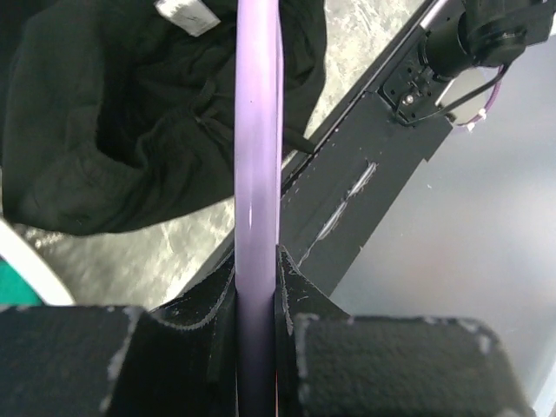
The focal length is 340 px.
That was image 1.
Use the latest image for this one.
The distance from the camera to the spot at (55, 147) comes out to 27 cm.
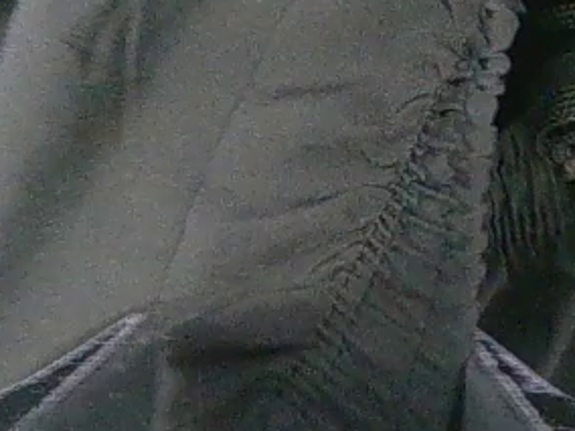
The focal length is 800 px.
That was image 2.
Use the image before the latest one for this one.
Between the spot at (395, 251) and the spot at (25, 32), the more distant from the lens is the spot at (395, 251).
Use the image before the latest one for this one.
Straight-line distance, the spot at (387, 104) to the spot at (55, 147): 36 cm.
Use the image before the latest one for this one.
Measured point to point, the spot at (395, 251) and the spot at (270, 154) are 37 cm apart.
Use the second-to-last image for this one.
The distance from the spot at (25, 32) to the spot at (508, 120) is 59 cm.
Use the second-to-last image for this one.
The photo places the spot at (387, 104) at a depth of 42 cm.
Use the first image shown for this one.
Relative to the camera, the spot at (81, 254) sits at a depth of 31 cm.
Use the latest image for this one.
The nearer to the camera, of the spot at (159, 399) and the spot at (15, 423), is the spot at (15, 423).
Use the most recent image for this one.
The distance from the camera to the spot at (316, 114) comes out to 14 cm.
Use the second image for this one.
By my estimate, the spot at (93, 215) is 16 cm from the camera.
